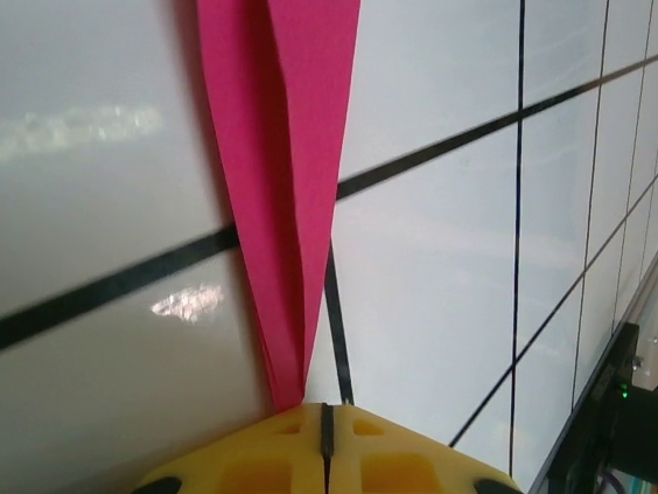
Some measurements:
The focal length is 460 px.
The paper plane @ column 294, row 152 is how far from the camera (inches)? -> 3.0
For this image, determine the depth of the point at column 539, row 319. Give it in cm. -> 21.0
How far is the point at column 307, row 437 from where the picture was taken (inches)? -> 3.0
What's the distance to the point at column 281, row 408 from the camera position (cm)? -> 8.7
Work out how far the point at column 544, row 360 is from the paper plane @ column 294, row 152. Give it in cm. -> 19.8
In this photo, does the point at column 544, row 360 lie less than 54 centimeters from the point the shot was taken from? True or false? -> true
